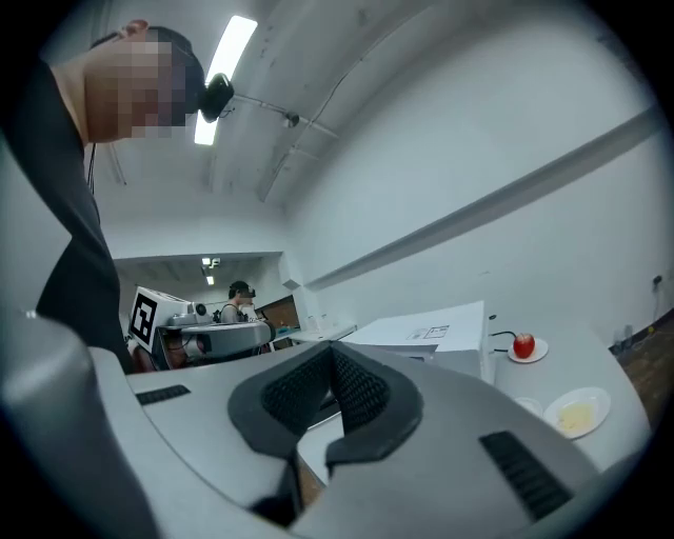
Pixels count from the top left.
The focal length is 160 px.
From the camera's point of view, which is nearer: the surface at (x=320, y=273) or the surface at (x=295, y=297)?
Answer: the surface at (x=320, y=273)
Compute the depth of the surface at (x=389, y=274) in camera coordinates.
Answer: 1.62 m
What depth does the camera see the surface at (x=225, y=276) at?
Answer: 4.58 m
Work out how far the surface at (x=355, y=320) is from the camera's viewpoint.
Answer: 2.04 m
